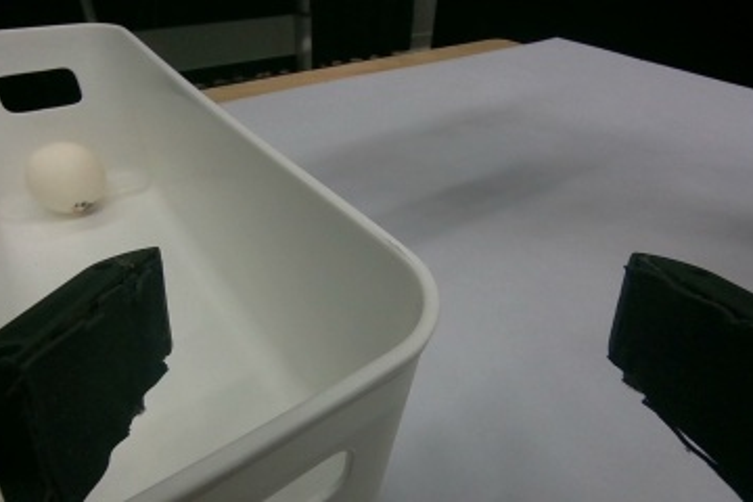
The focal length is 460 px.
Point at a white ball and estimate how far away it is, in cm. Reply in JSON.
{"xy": [65, 170], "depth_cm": 26.3}
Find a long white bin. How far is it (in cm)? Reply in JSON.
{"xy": [302, 293], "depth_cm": 14.9}
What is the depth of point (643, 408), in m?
0.184
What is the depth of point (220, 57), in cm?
206.6
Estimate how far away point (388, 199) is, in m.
0.298
